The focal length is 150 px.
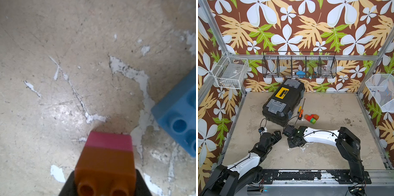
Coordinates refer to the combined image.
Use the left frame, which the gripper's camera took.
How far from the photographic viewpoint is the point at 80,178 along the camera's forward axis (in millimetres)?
77

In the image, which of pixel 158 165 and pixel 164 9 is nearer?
pixel 164 9

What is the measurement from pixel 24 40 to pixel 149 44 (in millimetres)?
86

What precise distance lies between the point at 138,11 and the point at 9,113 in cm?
11.9

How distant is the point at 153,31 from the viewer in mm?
90

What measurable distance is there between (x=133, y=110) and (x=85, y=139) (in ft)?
0.140

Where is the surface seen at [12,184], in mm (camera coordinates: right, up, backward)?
(-80, -75, -140)

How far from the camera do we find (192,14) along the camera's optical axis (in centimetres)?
8.4

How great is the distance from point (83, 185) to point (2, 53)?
0.334 ft

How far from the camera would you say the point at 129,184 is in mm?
74

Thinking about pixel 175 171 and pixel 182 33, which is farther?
pixel 175 171

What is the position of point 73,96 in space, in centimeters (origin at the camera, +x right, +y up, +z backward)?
(-1.7, 0.1, -10.9)

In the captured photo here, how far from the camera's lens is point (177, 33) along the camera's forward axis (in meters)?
0.088

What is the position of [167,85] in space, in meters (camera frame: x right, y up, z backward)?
(0.047, 0.008, -0.096)

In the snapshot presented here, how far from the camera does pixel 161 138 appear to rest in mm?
106

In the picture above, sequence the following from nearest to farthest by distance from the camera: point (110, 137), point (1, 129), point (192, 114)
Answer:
point (192, 114)
point (110, 137)
point (1, 129)

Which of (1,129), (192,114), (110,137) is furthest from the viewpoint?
(1,129)

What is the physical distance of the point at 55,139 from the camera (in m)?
0.120

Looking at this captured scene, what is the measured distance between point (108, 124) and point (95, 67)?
40mm

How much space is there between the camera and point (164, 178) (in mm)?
113

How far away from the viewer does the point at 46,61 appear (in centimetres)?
10.6

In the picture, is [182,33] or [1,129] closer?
[182,33]

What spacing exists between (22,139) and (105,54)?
0.094 m
